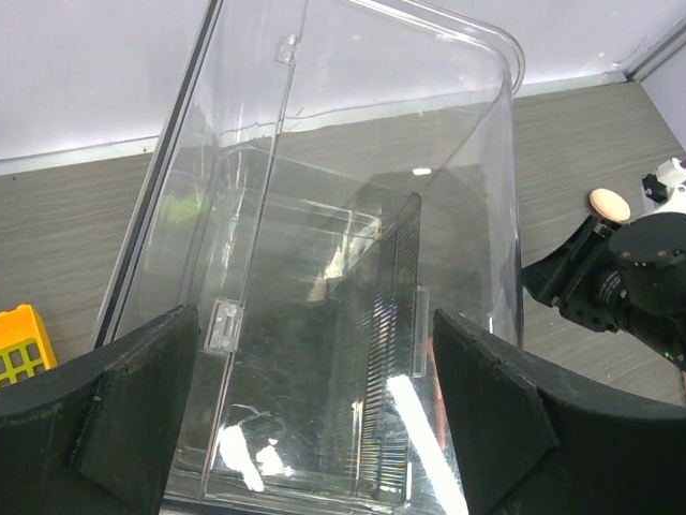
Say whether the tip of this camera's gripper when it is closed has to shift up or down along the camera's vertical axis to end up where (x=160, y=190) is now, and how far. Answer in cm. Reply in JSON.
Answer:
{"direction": "up", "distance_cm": 4.3}

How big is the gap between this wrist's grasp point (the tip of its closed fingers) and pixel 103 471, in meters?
0.077

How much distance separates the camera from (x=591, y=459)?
0.064 metres

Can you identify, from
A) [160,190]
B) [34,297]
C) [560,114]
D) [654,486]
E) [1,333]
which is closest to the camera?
[654,486]

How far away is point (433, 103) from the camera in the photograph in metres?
0.291

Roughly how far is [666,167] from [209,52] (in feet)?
1.334

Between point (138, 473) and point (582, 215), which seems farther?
point (582, 215)

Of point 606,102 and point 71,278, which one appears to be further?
point 606,102

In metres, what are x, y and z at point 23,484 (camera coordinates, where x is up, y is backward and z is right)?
(-0.031, -0.061, -0.044)

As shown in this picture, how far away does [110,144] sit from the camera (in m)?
0.513

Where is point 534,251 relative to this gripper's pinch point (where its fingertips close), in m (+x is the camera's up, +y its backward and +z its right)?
(0.027, -0.472, 0.261)

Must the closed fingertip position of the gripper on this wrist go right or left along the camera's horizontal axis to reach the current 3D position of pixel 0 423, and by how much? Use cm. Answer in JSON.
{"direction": "left", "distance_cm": 3.4}

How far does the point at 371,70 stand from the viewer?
269 millimetres

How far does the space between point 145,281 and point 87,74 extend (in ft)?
1.220

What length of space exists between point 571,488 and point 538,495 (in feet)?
0.040

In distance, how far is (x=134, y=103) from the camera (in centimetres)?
48.3

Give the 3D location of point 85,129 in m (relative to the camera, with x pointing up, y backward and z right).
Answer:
(0.139, -0.487, -0.280)

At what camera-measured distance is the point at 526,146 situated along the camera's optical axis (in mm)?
695

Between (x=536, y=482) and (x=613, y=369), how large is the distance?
59.5 cm

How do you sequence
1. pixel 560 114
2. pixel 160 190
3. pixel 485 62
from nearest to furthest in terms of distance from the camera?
pixel 160 190, pixel 485 62, pixel 560 114

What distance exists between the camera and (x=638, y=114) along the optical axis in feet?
2.636

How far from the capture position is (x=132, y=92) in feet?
1.545

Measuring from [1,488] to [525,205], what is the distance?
668 millimetres

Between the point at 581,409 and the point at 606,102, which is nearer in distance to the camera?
the point at 581,409

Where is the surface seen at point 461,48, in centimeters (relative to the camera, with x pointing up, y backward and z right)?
(12.0, -26.8, 6.8)

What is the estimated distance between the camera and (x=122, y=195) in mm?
490

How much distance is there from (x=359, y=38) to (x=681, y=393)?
0.617m
